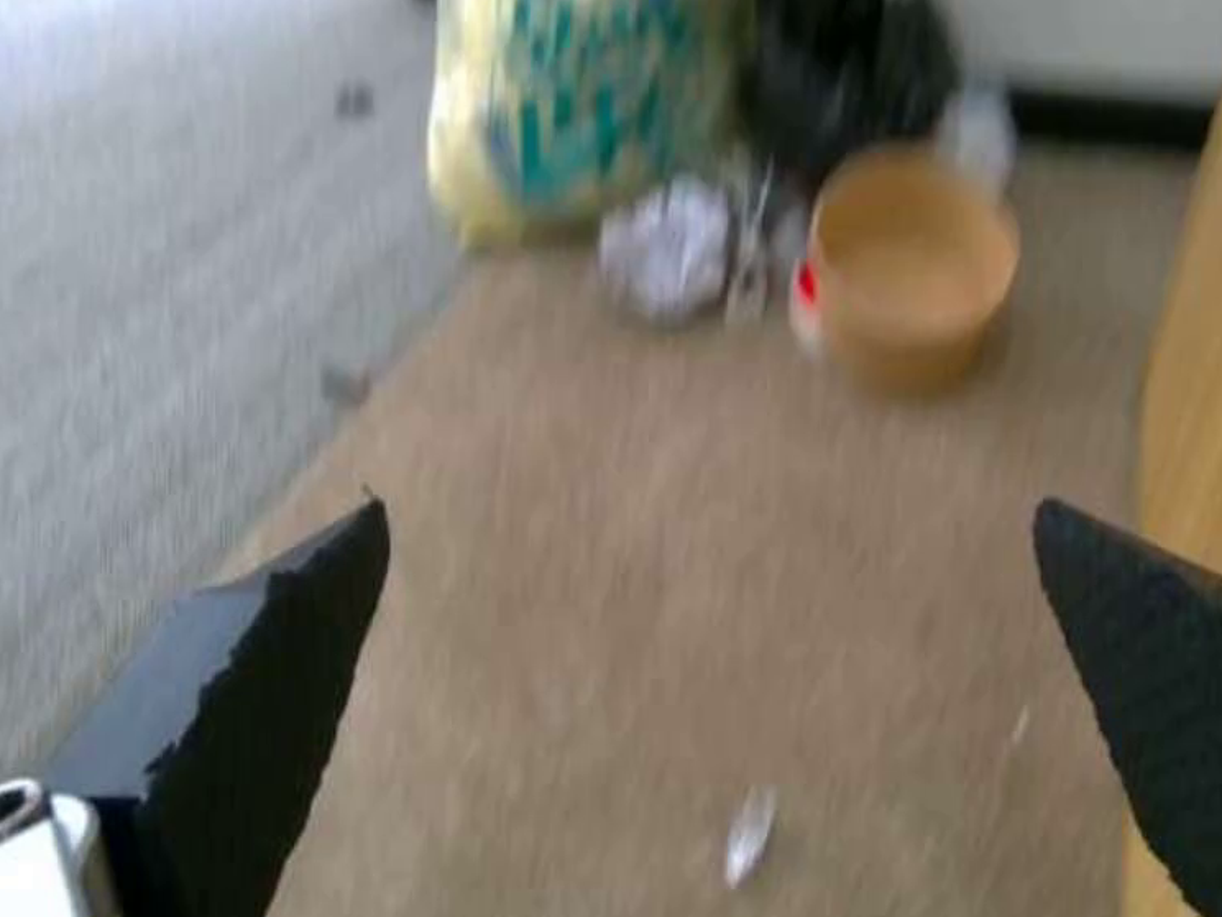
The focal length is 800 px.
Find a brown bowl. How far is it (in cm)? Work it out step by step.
Location: (914, 265)
Opposite edges: (812, 215), (996, 320)
Span in the image = √((996 − 812)² + (320 − 215)²) = 212 px
Actual span ≈ 14.1 cm
Distance from the camera = focal length × actual span ÷ span in the image = 800 × 14.1 ÷ 212 = 53.2 cm
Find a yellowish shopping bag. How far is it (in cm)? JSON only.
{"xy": [582, 82], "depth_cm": 66.0}
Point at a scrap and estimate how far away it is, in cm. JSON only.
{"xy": [751, 837], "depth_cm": 38.2}
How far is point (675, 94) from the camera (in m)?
0.68
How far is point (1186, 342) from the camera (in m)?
0.43
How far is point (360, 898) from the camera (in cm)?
38.8
